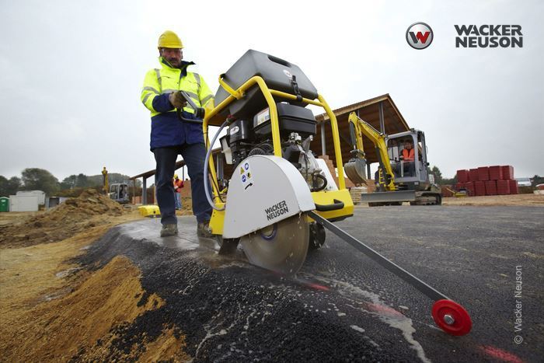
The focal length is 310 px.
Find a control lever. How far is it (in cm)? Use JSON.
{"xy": [193, 106], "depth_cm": 161.0}
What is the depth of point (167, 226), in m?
2.400
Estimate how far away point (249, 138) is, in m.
1.692
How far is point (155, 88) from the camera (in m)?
2.114
